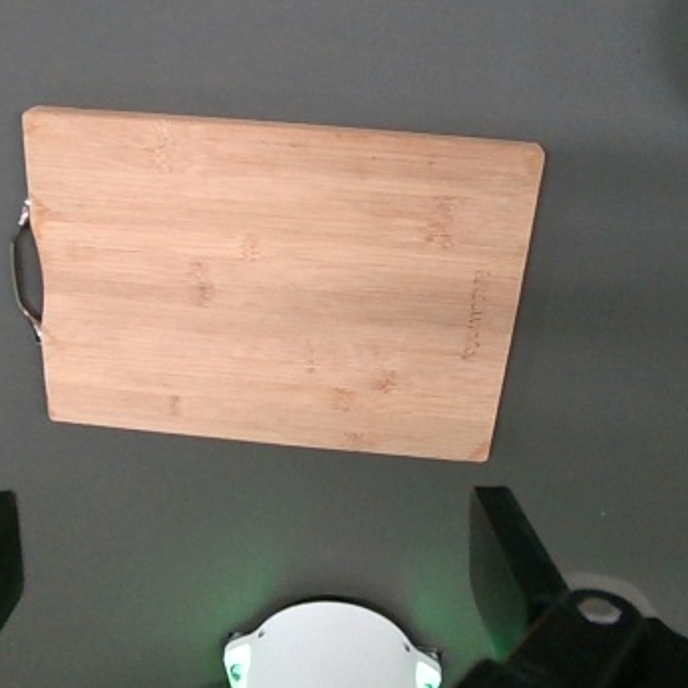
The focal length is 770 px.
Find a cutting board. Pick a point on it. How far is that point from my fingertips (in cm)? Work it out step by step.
Where the fingertips would meet: pixel (247, 538), depth: about 16.4 cm
Cutting board: pixel (305, 287), depth: about 52.1 cm
Forward = object depth - fingertip depth = 52.1 - 16.4 = 35.7 cm
Right of the fingertips: about 1.6 cm
Down from the fingertips: about -3.5 cm
Total distance = sqrt(forward^2 + right^2 + down^2) = sqrt(35.7^2 + 1.6^2 + (-3.5)^2) = 35.9 cm
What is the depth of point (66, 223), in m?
0.518
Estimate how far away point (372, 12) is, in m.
0.462
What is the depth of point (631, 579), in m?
0.611
